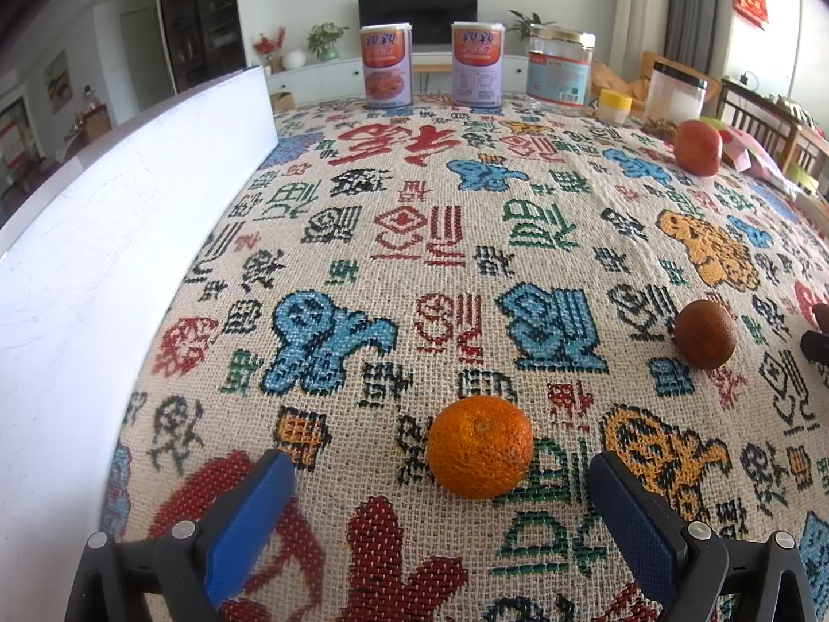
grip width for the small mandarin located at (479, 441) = 3.0 cm
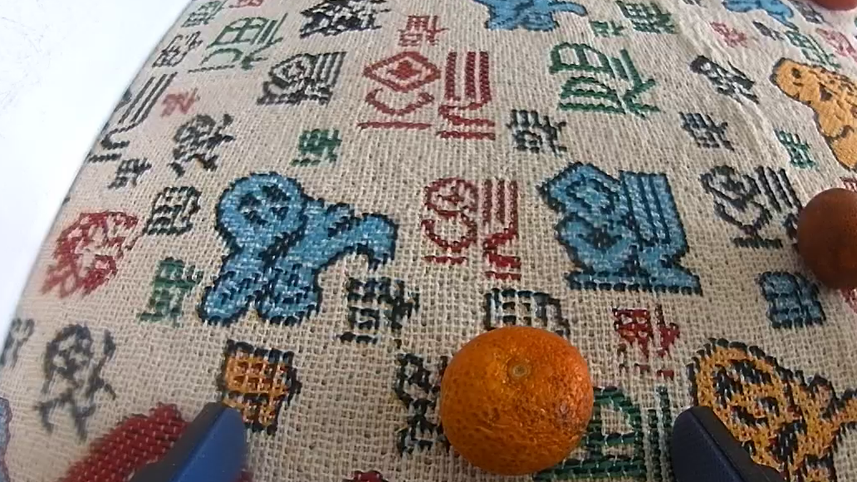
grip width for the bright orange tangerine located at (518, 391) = 3.0 cm
